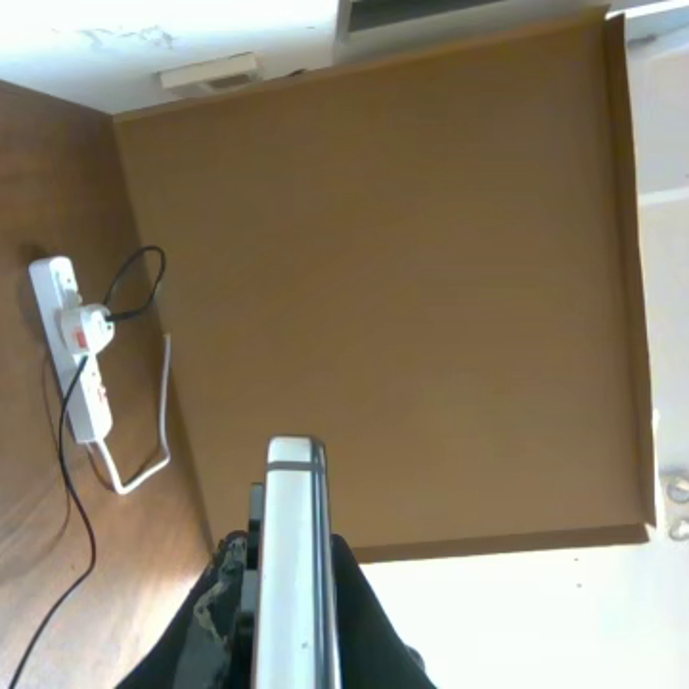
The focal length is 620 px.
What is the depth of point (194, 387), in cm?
108.8
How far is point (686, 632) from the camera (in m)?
2.95
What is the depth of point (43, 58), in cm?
60.8
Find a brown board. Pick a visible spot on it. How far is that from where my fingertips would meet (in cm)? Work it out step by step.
Where the fingertips would meet: at (291, 565), depth: about 9.5 cm
Brown board: at (385, 201), depth: about 97.8 cm
Forward = object depth - fingertip depth = 97.8 - 9.5 = 88.3 cm
Right of the fingertips: about 14.0 cm
Down from the fingertips: about -26.0 cm
Total distance = sqrt(forward^2 + right^2 + down^2) = sqrt(88.3^2 + 14.0^2 + (-26.0)^2) = 93.1 cm
